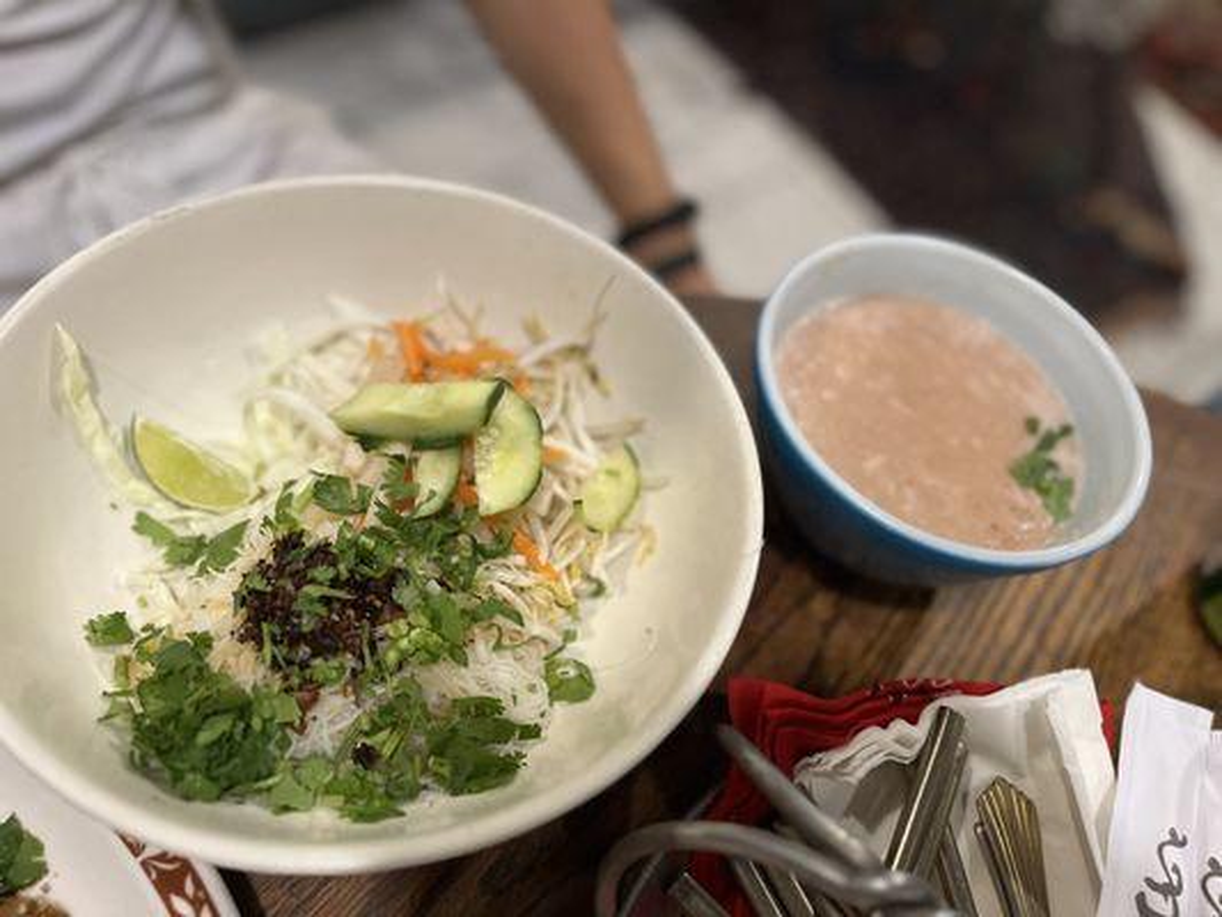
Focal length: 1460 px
**Question:** Which sits closer to the camera, the bowl of coconut milk soup located at (945, 413) or the coconut milk noodle dish located at (363, 565), in this frame?
**Answer:** coconut milk noodle dish

**Question:** How far from the cucumber slice located at (418, 409) is the lime wedge located at (186, 468)? Measure in inches. No need to be exact.
**Answer:** 3

**Question:** Range to the blue ceramic bowl located at (1014, 322)? Measure in inches. No need to be exact.
**Answer:** 18

**Question:** Find the distance between the lime wedge and the camera. Measure in inches. No need to be exact.
**Answer:** 17

**Question:** Estimate the camera's range to the cucumber slice located at (418, 409). Measure in inches. No need to be exact.
**Answer:** 16

**Question:** Is the surface at (549, 35) located more distant from the camera compared to the surface at (817, 672)?
**Answer:** yes

**Question:** Give the depth of the surface at (723, 432) relative to the camera. Measure in inches. No need to be exact.
**Answer:** 16

**Question:** the depth at the surface at (906, 264)? Measure in inches. No need to be exact.
**Answer:** 18

